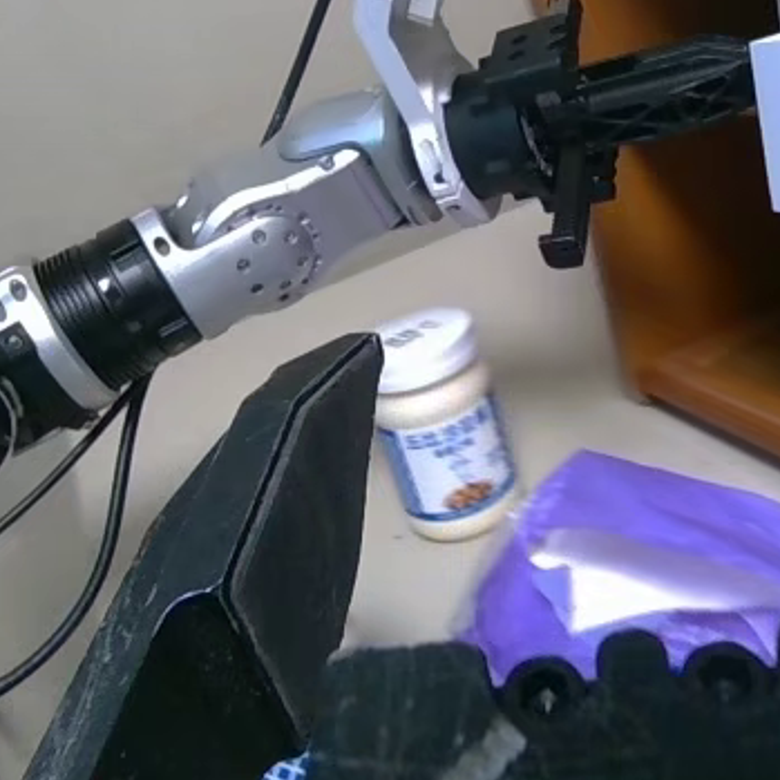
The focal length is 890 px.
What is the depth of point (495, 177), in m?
0.307
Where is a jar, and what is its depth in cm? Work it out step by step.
Location: (436, 412)
Edge pixels: (411, 316), (468, 537)
Span in the image = sqrt((468 - 411)^2 + (537 - 316)^2) = 228 px
Real span: about 10.0 cm
Distance from the camera = focal length * real span / span in the image = 890 * 10.0 / 228 = 39.0 cm
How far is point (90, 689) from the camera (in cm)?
6.1
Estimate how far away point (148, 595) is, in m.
0.066
